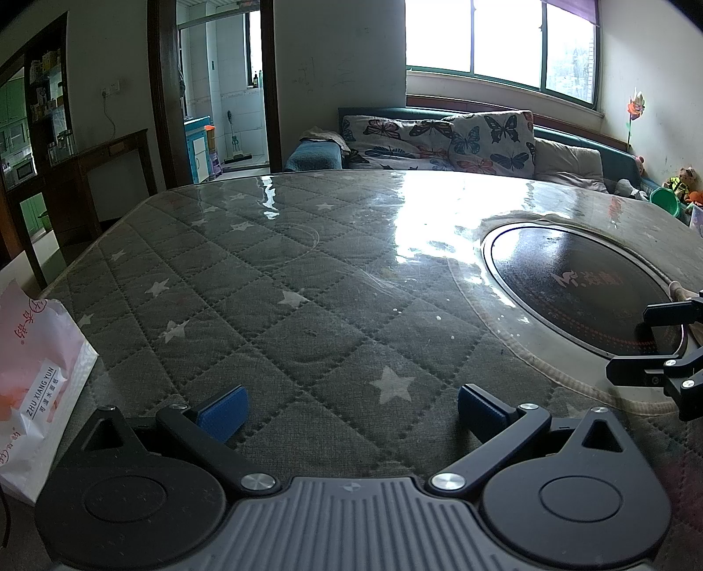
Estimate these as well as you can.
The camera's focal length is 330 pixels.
Between point (275, 265) and point (307, 53), the one lying at greater depth is point (307, 53).
The depth of point (176, 339) is 0.21 m.
From the look of it, point (475, 138) is 1.61 m from the camera.
